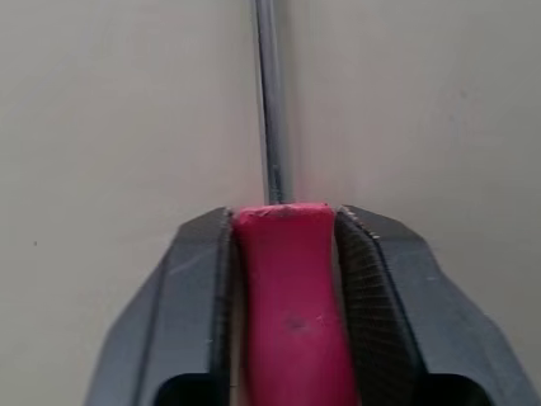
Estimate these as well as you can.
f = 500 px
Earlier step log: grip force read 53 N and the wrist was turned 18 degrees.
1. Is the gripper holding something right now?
Yes, it is.
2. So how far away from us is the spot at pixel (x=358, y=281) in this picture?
roughly 8.4 centimetres
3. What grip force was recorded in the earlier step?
The recorded grip force was 53 N.
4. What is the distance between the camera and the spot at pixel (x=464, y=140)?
roughly 10.6 centimetres
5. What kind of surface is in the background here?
It is a plain, smooth, off-white surface with a few small specks.
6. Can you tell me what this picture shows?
Two dark gripper fingers are holding a pinkish-red handle with a thin metal shaft extending from it, against a pale surface.
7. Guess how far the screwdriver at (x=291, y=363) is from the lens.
roughly 8.7 centimetres
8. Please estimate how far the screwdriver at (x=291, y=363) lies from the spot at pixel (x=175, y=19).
roughly 7.4 centimetres
